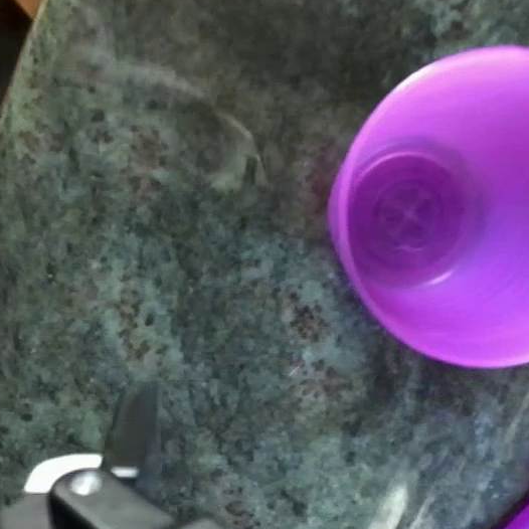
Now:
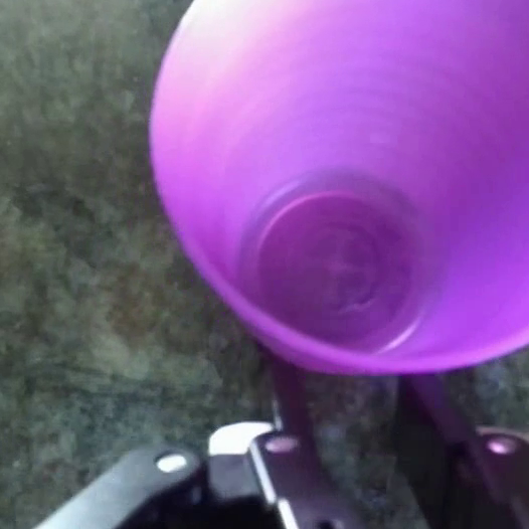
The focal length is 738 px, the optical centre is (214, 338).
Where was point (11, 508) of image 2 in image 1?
[222, 308]
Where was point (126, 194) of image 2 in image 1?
[335, 78]
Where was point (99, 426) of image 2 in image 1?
[291, 259]
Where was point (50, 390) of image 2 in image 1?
[258, 227]
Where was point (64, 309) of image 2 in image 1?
[276, 166]
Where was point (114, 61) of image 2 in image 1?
out of view
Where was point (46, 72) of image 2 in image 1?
out of view
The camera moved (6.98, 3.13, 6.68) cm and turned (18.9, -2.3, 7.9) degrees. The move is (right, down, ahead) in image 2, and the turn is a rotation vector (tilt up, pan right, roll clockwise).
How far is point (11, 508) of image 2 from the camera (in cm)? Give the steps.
In image 1: (222, 308)
Lens distortion: small
Corrected for the turn = (222, 308) rotated by (-18.9, 2.3, -7.9) degrees = (266, 554)
Parallax in x = 266 - 11 = 255 px
Pixels from centre = 266 - 214 = 52 px
Depth = (focal length × move right - pixels from centre × move ahead) / parallax = (738 × 6.98 - 52 × 6.68) / 255 = (5151.24 - 347.36) / 255 = 4803.88 / 255 = 18.8 cm
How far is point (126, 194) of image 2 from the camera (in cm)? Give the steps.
In image 1: (335, 78)
Lens distortion: small
Corrected for the turn = (335, 78) rotated by (-18.9, 2.3, -7.9) degrees = (339, 315)
Parallax in x = 339 - 126 = 213 px
Pixels from centre = 339 - 214 = 125 px
Depth = (focal length × move right - pixels from centre × move ahead) / parallax = (738 × 6.98 - 125 × 6.68) / 213 = (5151.24 - 835) / 213 = 4316.24 / 213 = 20.3 cm
